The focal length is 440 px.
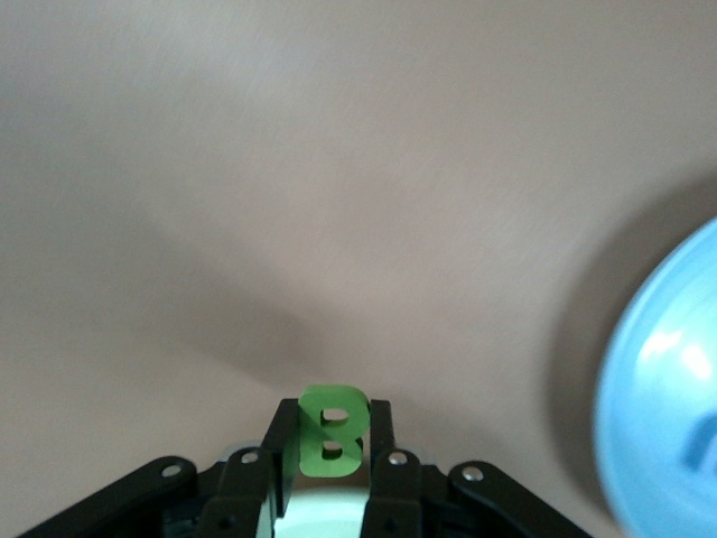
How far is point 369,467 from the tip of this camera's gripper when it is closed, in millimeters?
57

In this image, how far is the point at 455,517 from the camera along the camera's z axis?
10.6 cm

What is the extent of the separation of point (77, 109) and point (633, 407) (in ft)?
0.92

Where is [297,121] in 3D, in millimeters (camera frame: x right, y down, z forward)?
(-28, -66, 188)

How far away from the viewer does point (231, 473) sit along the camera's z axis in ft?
0.36

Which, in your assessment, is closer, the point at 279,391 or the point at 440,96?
the point at 440,96

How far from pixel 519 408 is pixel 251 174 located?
0.544 ft

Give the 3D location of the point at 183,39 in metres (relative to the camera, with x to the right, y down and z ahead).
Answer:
(-0.076, -0.100, 0.183)

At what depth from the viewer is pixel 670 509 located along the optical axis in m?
0.20

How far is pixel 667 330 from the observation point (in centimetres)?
18.9

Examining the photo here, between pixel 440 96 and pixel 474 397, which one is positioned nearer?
pixel 440 96

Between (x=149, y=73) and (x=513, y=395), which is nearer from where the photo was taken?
(x=149, y=73)

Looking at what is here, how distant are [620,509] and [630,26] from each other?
0.695ft

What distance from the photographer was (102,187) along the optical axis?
0.635 ft

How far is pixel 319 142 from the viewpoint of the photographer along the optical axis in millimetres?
189

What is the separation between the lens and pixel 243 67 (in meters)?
0.18

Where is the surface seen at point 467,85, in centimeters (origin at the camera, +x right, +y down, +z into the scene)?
(4.5, -8.0, 18.5)

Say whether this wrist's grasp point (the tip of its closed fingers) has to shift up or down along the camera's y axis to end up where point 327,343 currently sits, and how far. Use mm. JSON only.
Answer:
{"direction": "up", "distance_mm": 30}

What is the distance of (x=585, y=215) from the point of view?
0.633ft

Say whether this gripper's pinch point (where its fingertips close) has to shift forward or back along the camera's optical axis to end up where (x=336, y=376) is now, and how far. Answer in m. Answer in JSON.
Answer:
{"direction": "forward", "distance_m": 0.042}

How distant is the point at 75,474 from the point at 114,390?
0.166ft

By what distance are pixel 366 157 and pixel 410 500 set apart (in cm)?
13.9

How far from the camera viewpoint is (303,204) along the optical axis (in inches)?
7.62

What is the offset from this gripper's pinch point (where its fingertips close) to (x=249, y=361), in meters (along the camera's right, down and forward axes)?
(-0.043, -0.021, 0.041)

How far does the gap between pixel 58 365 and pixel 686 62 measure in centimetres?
31.4
